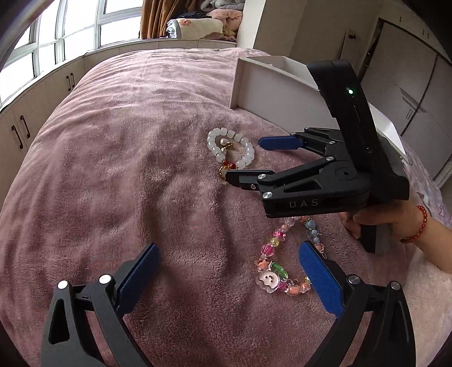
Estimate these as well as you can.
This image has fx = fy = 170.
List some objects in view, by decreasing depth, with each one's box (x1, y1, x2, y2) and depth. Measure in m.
1. white box: [230, 56, 406, 159], 0.214 m
2. white bead bracelet: [207, 127, 254, 169], 0.189 m
3. pink blanket: [0, 49, 410, 367], 0.154 m
4. colorful beaded bracelet: [254, 216, 326, 296], 0.124 m

